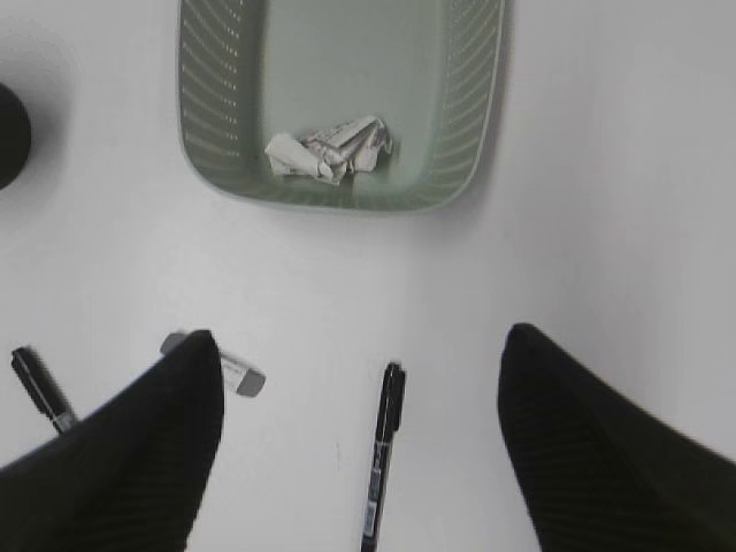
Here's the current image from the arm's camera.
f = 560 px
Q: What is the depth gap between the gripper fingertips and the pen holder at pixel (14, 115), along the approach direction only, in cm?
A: 24.1 centimetres
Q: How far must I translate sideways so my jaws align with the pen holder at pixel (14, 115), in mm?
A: 199 millimetres left
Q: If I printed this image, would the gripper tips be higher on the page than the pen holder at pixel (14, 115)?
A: no
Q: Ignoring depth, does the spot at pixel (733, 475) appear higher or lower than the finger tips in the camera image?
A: lower
